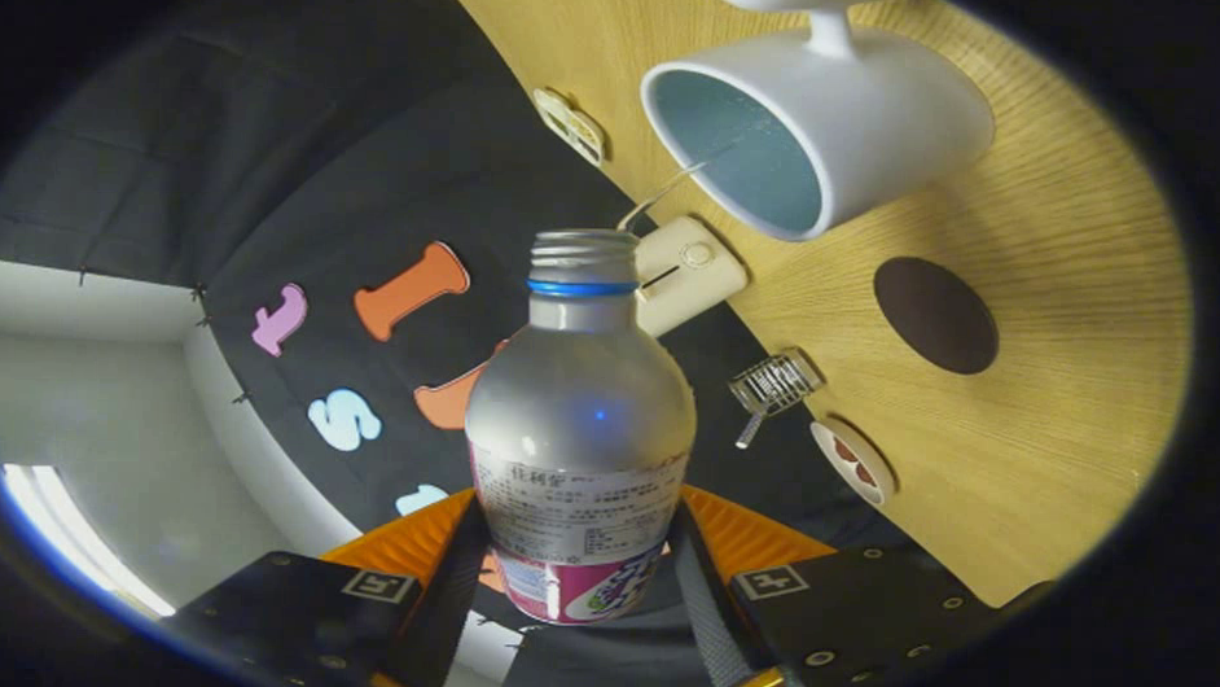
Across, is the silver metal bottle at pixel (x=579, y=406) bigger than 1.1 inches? yes
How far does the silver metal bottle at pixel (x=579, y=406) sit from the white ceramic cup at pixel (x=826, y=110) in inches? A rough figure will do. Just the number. 4
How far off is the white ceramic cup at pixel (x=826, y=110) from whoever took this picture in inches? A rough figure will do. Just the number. 3
